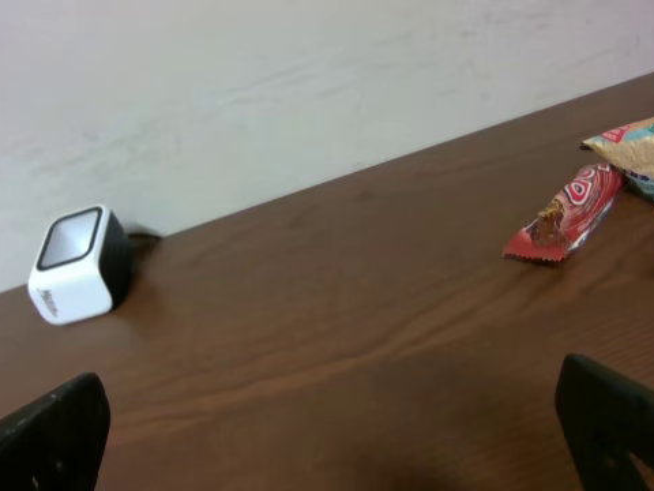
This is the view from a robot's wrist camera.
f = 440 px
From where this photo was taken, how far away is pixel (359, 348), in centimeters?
about 33.9 centimeters
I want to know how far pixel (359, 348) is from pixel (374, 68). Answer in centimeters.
about 37.1 centimeters
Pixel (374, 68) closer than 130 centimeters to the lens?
yes
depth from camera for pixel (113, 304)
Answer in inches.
about 19.1 inches
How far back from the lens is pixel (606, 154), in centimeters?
about 39.1 centimeters
